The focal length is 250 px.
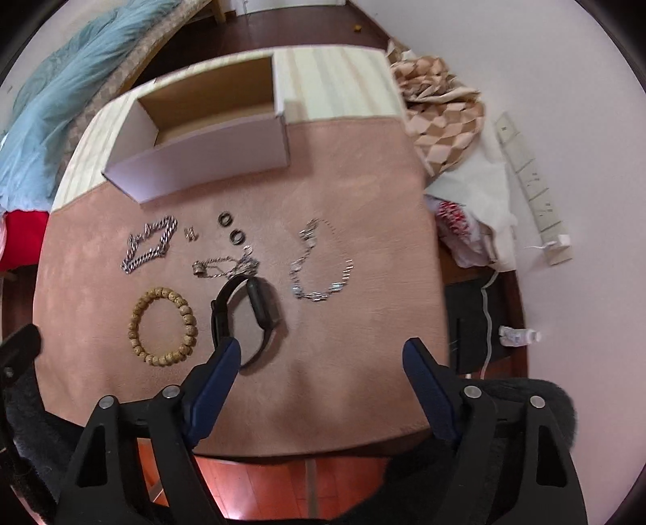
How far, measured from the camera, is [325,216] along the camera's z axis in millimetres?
216

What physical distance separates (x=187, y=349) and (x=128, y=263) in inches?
4.67

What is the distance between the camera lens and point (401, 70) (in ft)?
1.660

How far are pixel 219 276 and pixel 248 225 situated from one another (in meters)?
0.052

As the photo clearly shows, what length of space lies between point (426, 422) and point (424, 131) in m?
0.680

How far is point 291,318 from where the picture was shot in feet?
0.645

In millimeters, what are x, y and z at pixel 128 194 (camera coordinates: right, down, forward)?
(-203, -85, 193)

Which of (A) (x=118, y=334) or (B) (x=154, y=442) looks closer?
(B) (x=154, y=442)

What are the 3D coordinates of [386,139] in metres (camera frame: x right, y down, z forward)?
(0.071, -0.148, 0.238)

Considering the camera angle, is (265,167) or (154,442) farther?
(265,167)

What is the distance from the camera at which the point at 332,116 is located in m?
0.245

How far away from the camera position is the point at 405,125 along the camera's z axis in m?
0.253

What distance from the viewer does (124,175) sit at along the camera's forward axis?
0.531 ft

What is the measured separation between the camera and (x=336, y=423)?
17.8 centimetres

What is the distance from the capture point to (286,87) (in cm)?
25.8

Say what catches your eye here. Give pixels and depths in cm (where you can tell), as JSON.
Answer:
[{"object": "silver chain", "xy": [149, 244]}, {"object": "black band", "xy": [246, 315]}, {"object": "thin tangled chain", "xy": [226, 266]}, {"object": "striped cloth", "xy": [335, 80], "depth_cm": 26.3}, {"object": "open white box", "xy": [202, 157], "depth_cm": 18.3}, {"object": "silver link bracelet", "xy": [319, 262]}]

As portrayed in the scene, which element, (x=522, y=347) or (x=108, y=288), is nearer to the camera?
(x=108, y=288)

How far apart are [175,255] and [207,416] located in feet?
0.601
